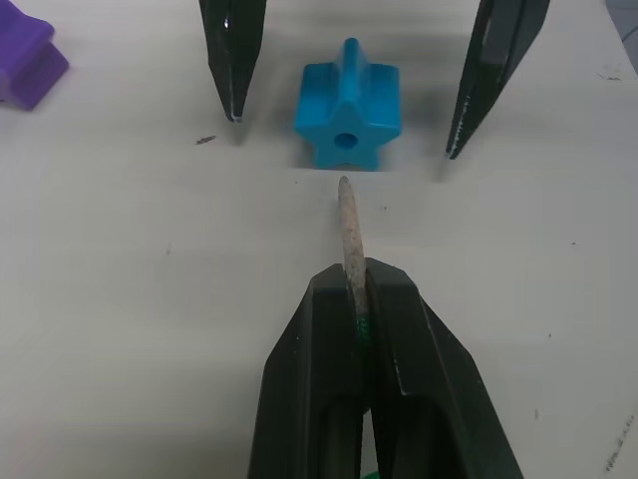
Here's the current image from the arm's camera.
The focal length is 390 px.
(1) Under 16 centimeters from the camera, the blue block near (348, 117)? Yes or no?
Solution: yes
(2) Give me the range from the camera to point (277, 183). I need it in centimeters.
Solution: It's 13.4 centimeters away.
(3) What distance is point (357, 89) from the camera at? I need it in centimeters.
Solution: 11.4 centimeters from the camera.
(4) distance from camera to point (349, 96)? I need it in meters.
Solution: It's about 0.112 meters away.
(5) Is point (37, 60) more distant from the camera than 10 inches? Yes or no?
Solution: no
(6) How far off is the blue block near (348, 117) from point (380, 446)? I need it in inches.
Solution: About 3.4 inches, straight-line.
